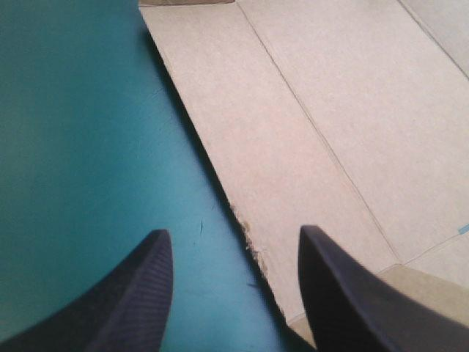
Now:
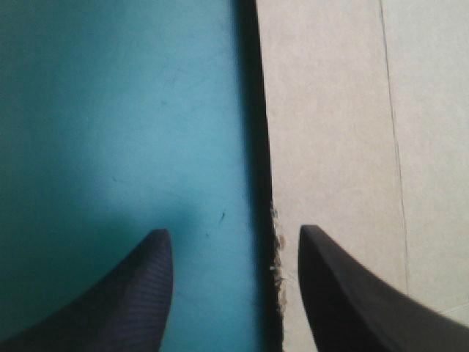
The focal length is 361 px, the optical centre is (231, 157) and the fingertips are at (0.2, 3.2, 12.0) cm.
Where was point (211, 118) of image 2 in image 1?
[171, 165]
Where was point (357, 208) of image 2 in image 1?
[302, 187]
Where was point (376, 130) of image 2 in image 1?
[298, 131]
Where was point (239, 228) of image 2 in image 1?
[218, 232]
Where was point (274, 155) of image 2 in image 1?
[218, 170]
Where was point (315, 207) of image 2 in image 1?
[265, 195]
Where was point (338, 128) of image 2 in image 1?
[263, 138]
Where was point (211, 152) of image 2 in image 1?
[178, 186]
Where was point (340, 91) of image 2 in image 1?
[256, 115]
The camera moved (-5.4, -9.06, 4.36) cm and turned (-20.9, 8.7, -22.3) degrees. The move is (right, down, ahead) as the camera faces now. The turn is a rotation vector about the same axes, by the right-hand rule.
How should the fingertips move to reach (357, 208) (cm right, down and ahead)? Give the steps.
Same point in image 1: (302, 187)
Lens distortion: small
Corrected for the turn = (302, 187) rotated by (20.9, -8.7, 22.3) degrees = (257, 71)
Parallax in y = 71 − 208 = -137 px
Pixels from centre = 71 − 157 = -86 px
Depth = (focal length × move down − pixels from centre × move ahead) / parallax = (361 × (-9.06) − (-86) × 4.36) / (-137) = (-3270.66 − (-374.96)) / (-137) = -2895.7 / (-137) = 21.1 cm
Right of the camera = (x − centre x) × depth / focal length = (357 − 231) × 21.1 / 361 = 7.4 cm
Down from the camera = (y − centre y) × depth / focal length = (208 − 157) × 21.1 / 361 = 3.0 cm
Offset = (right, down, depth) − fingertips = (7.4, 3.0, 21.1) − (0.2, 3.2, 12.0) = (7.2, -0.2, 9.1) cm
Is that point where the fingertips would close? no
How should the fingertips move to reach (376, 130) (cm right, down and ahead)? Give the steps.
Same point in image 1: (298, 131)
Lens distortion: small
Corrected for the turn = (298, 131) rotated by (20.9, -8.7, 22.3) degrees = (278, 14)
Parallax in y = 14 − 130 = -116 px
Pixels from centre = 14 − 157 = -143 px
Depth = (focal length × move down − pixels from centre × move ahead) / parallax = (361 × (-9.06) − (-143) × 4.36) / (-116) = (-3270.66 − (-623.48)) / (-116) = -2647.18 / (-116) = 22.8 cm
Right of the camera = (x − centre x) × depth / focal length = (376 − 231) × 22.8 / 361 = 9.2 cm
Down from the camera = (y − centre y) × depth / focal length = (130 − 157) × 22.8 / 361 = -1.7 cm
Offset = (right, down, depth) − fingertips = (9.2, -1.7, 22.8) − (0.2, 3.2, 12.0) = (9.0, -4.9, 10.8) cm
Is that point where the fingertips would close? no
